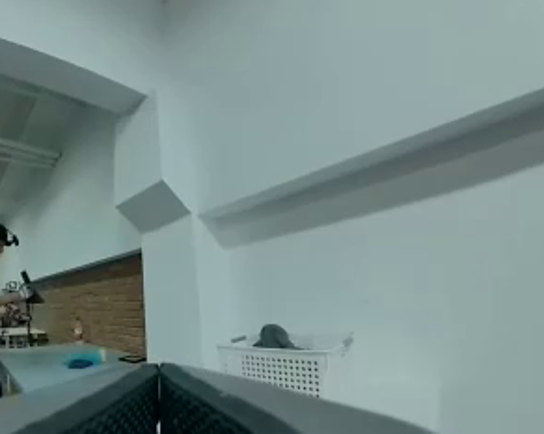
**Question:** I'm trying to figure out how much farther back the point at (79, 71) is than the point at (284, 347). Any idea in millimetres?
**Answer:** 145

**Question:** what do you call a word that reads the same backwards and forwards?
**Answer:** a palindrome

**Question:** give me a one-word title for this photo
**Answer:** workshop

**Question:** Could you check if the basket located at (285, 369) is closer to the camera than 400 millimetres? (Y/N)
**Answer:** N

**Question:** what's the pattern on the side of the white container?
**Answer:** a grid of small holes

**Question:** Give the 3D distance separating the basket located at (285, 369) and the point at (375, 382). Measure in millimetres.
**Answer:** 463

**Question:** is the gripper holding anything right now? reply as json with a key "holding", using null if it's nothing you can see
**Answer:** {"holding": null}

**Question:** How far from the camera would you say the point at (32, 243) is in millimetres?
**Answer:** 2487

